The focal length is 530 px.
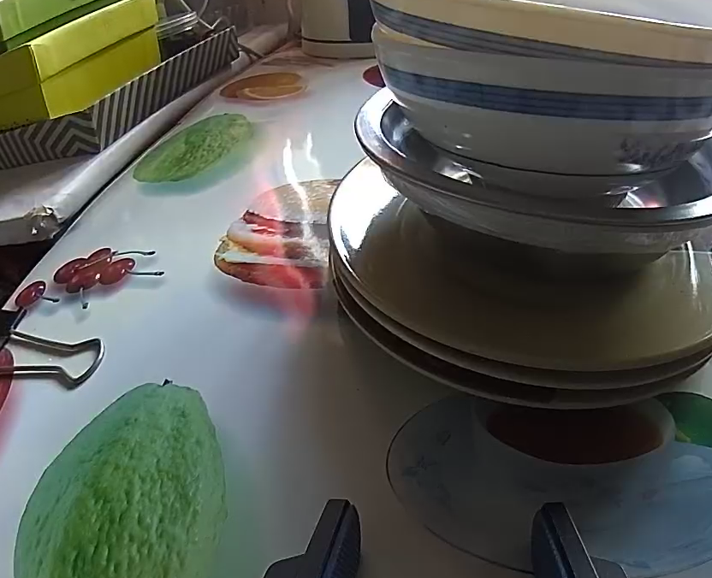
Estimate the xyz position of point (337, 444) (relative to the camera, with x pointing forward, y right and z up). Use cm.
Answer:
(14.3, -0.6, -4.3)

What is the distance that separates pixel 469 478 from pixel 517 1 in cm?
11.6

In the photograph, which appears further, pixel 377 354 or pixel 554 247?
pixel 377 354

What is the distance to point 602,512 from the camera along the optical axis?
0.115 m

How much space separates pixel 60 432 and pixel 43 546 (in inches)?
1.70

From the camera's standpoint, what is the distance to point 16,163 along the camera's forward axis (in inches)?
15.15

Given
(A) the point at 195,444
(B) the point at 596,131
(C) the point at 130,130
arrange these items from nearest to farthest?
(B) the point at 596,131
(A) the point at 195,444
(C) the point at 130,130

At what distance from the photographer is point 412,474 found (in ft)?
0.436

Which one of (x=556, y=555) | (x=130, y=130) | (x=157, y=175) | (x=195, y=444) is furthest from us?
(x=130, y=130)

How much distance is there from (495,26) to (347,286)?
8.3cm

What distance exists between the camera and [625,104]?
10.0 centimetres

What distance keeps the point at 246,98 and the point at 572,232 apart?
0.323m

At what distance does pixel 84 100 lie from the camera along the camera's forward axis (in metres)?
0.377

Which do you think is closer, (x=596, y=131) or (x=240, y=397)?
(x=596, y=131)

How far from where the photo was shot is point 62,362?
0.185 metres

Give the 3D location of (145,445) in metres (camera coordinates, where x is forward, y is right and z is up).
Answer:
(0.150, -0.067, -0.045)

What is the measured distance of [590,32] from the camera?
0.298 feet

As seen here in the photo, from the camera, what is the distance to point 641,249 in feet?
0.378

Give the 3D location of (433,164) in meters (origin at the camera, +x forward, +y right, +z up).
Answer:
(0.147, 0.021, 0.036)

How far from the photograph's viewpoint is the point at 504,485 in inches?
4.97

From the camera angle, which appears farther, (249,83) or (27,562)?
(249,83)

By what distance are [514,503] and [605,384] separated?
0.127ft

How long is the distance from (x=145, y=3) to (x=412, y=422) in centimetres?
45.4
